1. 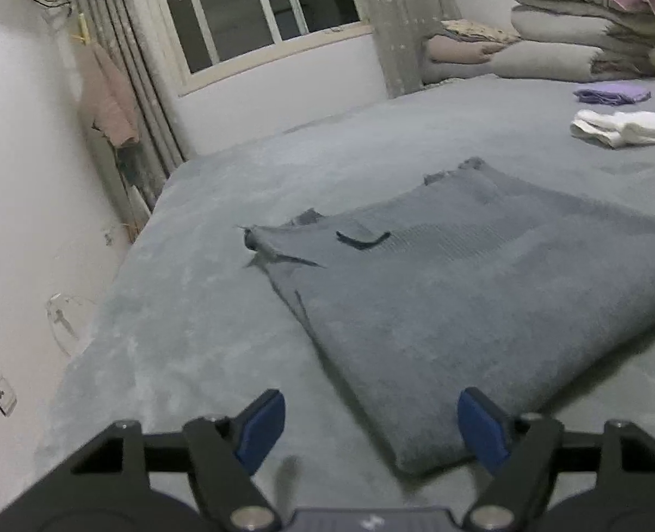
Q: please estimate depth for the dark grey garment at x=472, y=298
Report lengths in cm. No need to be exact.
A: 19 cm
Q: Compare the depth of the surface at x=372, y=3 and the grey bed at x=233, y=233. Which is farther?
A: The surface at x=372, y=3
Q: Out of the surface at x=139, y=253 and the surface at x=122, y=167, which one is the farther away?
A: The surface at x=122, y=167
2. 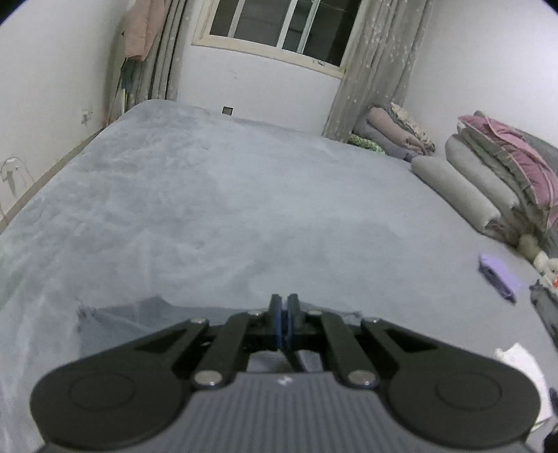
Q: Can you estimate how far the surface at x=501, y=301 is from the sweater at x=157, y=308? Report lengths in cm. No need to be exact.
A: 73 cm
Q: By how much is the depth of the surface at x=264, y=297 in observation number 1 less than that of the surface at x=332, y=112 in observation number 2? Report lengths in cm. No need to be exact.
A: 188 cm
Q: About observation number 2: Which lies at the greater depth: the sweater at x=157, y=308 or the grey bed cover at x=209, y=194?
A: The grey bed cover
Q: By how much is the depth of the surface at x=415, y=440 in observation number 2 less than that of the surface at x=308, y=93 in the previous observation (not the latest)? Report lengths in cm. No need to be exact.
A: 247 cm
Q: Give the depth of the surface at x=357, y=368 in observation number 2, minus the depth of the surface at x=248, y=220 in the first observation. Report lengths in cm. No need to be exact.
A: -50 cm
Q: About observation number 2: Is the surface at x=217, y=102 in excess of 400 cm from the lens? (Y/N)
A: N
